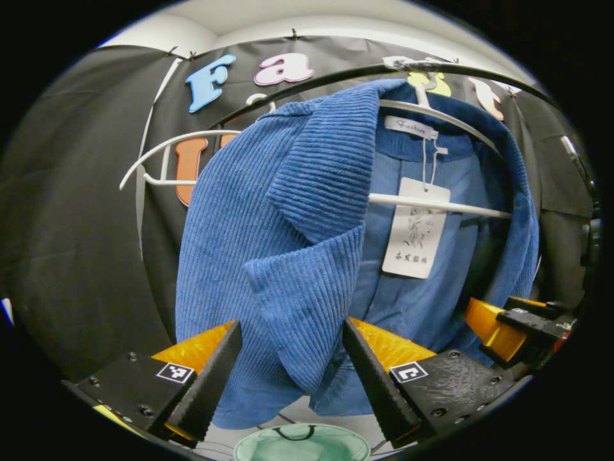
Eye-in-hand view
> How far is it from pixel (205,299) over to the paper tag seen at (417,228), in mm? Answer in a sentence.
Measured in 3D, the distance from pixel (205,299) to the paper tag seen at (417,228) is 176 millimeters.
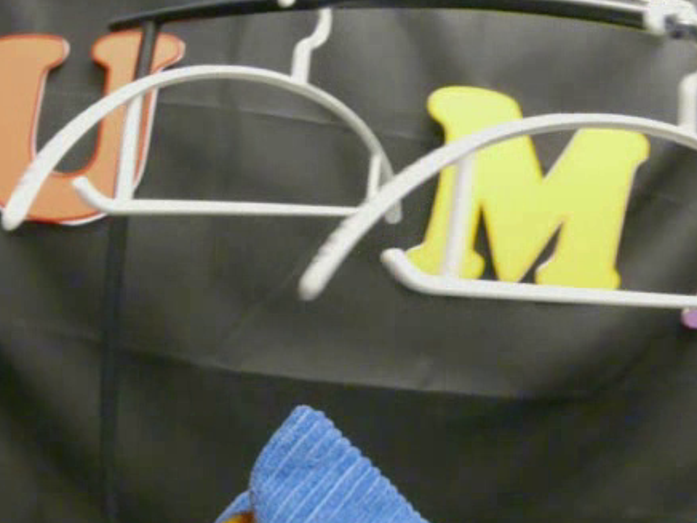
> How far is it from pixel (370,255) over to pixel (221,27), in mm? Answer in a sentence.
Measured in 3D, the distance from pixel (370,255) to pixel (221,27) is 386 millimeters.
